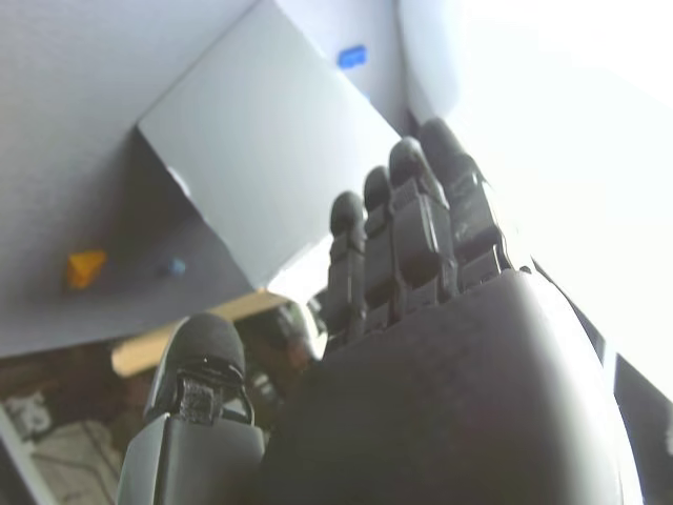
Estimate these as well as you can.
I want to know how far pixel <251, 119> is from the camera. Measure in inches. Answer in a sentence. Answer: Its depth is about 9.6 inches.
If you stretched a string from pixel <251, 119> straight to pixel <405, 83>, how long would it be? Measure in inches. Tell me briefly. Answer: ~12.2 inches
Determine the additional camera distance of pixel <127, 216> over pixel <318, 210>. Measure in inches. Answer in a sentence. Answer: Pixel <127, 216> is farther by 4.6 inches.
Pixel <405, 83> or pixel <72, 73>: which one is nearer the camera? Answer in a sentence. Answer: That's pixel <72, 73>.
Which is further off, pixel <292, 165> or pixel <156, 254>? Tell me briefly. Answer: Pixel <156, 254>.
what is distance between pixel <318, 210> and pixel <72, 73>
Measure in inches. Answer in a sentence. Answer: That's roughly 6.8 inches.
